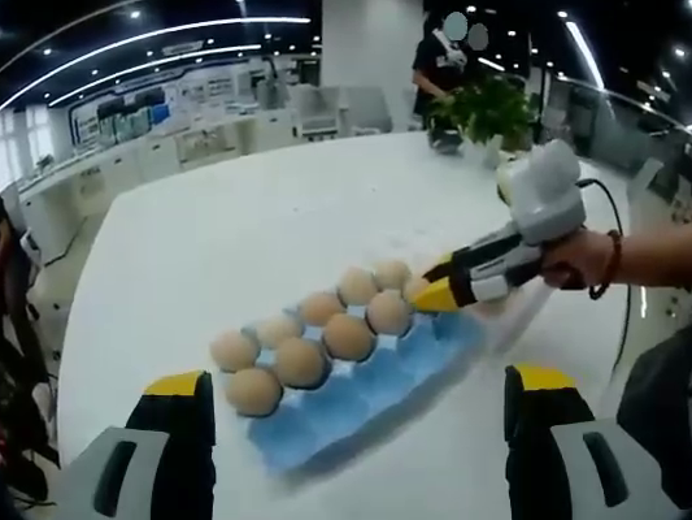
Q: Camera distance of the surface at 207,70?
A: ~444 centimeters
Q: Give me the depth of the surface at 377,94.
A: ~210 centimeters
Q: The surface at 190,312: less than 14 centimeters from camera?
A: No
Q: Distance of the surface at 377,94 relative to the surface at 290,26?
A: ~433 centimeters
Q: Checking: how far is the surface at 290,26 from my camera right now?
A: ~421 centimeters
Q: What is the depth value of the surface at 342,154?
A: ~93 centimeters
